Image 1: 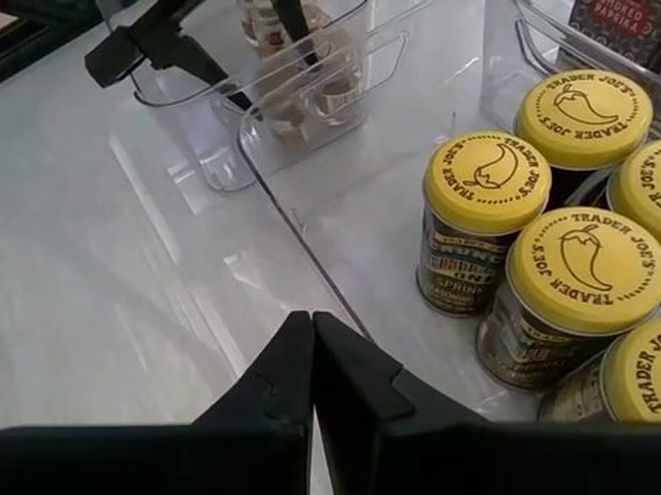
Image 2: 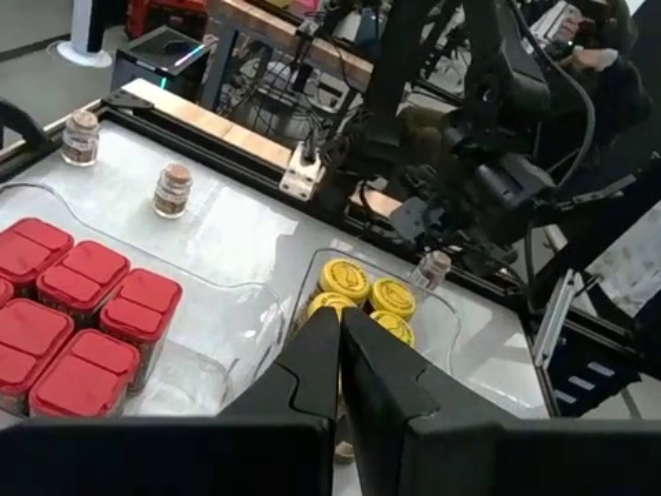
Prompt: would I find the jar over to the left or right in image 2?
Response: Left.

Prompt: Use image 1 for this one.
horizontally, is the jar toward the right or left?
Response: Right.

